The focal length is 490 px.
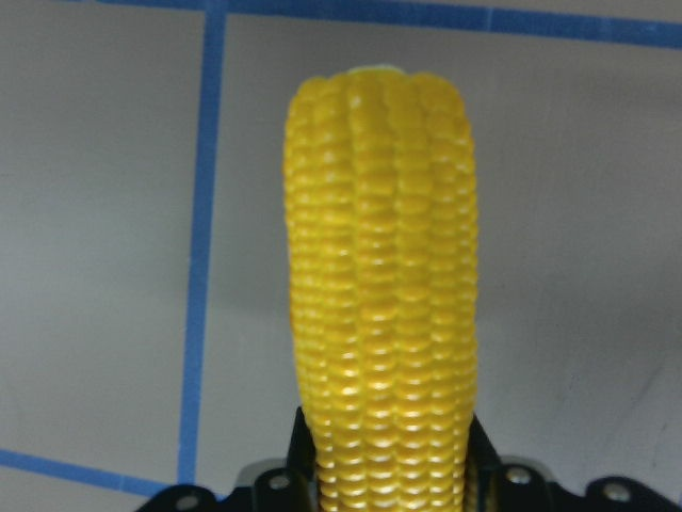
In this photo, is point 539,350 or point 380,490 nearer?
point 380,490

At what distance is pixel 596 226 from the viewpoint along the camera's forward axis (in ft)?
0.665

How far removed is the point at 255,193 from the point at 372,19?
8.7 centimetres

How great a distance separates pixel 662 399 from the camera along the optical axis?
0.209 metres

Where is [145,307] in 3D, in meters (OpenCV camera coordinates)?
(-0.094, 0.025, 0.231)

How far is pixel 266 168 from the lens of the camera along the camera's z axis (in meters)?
0.215

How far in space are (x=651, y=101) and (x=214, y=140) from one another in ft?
0.591

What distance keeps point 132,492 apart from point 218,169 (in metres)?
0.167

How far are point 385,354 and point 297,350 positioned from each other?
0.024 meters

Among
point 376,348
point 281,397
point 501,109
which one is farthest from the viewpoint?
point 281,397

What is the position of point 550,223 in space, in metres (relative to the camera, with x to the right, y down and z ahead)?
(0.085, -0.013, 0.205)

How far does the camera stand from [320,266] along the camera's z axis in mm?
116

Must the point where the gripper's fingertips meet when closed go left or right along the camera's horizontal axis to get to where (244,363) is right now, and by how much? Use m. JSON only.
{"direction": "left", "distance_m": 0.059}

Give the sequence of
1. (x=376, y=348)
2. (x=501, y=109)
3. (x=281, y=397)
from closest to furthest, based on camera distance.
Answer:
(x=376, y=348), (x=501, y=109), (x=281, y=397)

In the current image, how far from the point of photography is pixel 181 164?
22.0 cm

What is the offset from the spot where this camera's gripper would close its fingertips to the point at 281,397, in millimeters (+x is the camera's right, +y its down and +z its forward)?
(-41, 8, 69)

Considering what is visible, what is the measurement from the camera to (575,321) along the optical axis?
209 mm

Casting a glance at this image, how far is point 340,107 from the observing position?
111mm

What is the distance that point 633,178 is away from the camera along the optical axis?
0.652 ft

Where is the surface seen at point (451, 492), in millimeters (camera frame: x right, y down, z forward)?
(28, 62, 129)

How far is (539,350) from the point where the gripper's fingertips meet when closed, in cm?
9.0

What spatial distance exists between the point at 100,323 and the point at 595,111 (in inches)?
9.36

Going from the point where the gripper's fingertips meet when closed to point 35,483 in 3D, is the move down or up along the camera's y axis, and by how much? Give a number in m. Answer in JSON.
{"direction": "down", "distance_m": 0.059}

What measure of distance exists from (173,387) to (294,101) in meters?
0.168

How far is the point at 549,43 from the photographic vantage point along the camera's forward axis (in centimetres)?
19.5

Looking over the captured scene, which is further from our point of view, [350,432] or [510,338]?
[510,338]
